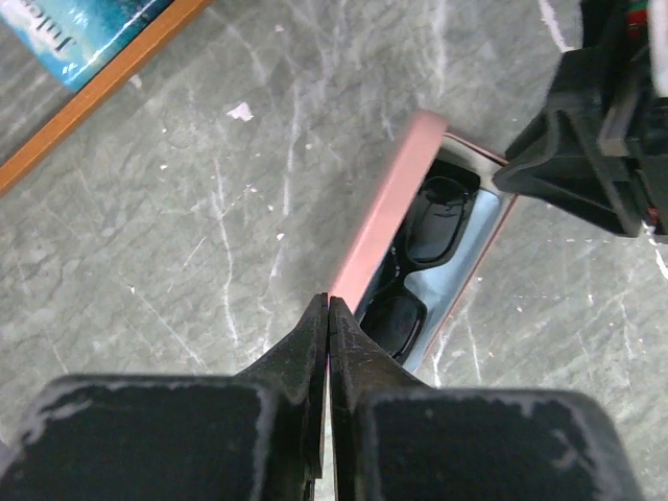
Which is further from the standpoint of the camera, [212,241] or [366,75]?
[212,241]

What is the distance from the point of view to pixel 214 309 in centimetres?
29.3

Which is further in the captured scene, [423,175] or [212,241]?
[212,241]

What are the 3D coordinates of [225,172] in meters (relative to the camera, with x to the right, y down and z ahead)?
(-0.070, -0.052, 0.266)

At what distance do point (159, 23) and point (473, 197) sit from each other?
0.200 metres

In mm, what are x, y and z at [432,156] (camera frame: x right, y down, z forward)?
(43, -42, 175)

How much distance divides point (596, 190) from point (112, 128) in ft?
0.915

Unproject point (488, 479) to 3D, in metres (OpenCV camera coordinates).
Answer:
(0.011, 0.016, 0.029)

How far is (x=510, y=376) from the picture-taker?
0.967 ft

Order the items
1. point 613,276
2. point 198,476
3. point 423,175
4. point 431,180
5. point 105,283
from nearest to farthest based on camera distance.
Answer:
point 198,476
point 423,175
point 431,180
point 613,276
point 105,283

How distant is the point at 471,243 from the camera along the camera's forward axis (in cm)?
26.9

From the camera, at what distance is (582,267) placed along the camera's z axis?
0.270 meters

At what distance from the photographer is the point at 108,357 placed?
1.015 feet

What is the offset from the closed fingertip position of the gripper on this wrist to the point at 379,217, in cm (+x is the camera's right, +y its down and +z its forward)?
(2.0, -3.5, 3.4)

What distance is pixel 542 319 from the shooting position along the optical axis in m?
0.281

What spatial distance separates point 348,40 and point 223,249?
6.09 inches

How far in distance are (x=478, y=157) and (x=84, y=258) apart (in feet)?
0.909

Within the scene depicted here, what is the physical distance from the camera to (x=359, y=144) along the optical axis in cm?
25.6

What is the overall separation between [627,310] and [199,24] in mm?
333

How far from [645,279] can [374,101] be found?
215 millimetres

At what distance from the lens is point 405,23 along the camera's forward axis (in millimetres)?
236

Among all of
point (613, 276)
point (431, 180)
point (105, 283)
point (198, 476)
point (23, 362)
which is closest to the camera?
point (198, 476)

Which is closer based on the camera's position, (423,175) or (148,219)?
(423,175)

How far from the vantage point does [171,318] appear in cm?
29.7

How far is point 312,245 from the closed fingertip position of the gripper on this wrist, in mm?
130

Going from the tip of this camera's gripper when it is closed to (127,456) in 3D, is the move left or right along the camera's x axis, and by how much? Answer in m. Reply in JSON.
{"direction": "left", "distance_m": 0.017}

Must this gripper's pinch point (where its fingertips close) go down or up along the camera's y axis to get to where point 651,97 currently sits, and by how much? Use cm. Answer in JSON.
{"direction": "up", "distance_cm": 6.4}
